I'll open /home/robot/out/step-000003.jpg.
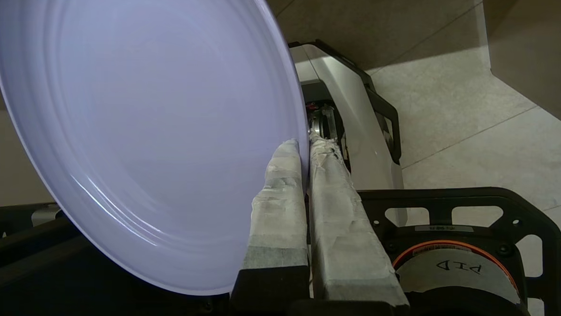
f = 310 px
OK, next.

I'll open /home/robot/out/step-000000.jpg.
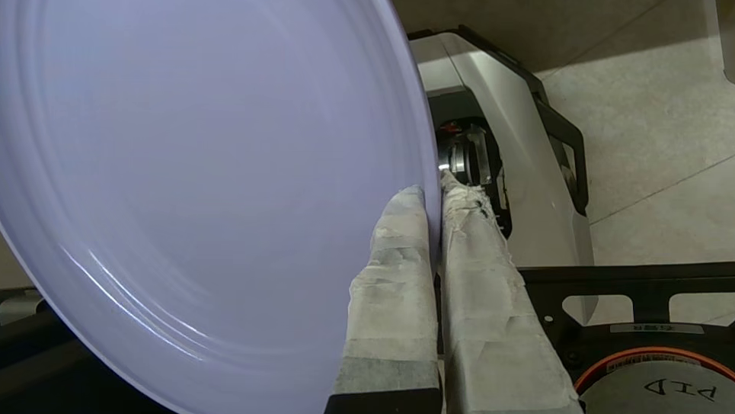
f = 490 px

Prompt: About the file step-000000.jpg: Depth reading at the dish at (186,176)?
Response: It's roughly 187 millimeters from the lens.

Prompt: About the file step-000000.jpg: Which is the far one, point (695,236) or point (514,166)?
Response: Point (695,236) sits farther back.

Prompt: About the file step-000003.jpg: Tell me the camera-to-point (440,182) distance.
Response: Roughly 1046 millimeters.

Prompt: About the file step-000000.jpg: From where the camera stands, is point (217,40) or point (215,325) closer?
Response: The closer one is point (217,40).

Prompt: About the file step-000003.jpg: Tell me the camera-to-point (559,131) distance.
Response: About 884 millimeters.

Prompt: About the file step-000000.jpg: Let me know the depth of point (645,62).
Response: Around 936 millimeters.

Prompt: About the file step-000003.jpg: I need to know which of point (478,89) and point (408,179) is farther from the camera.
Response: I think point (408,179).

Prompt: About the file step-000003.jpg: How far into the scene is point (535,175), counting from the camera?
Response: Maybe 949 millimeters.

